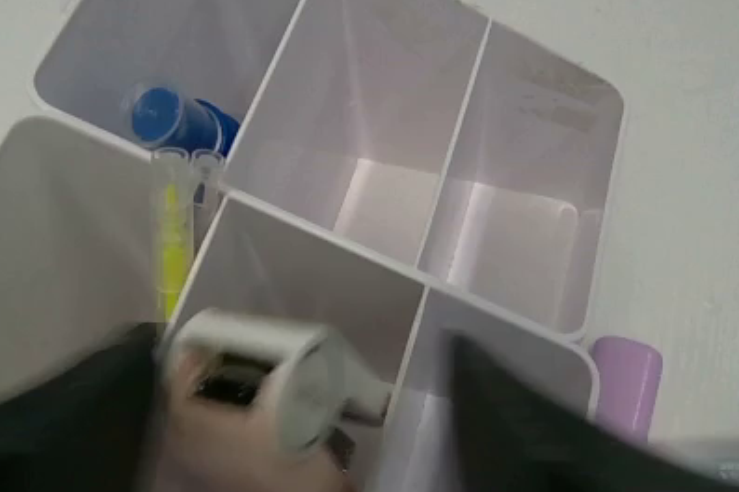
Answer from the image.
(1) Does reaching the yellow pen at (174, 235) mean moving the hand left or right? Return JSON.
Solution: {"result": "left"}
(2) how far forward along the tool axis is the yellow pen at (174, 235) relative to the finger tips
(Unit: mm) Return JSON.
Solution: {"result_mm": 30}
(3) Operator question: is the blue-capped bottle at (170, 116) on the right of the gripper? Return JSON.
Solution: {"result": false}
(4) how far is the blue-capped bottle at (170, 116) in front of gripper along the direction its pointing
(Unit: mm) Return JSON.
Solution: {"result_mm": 59}
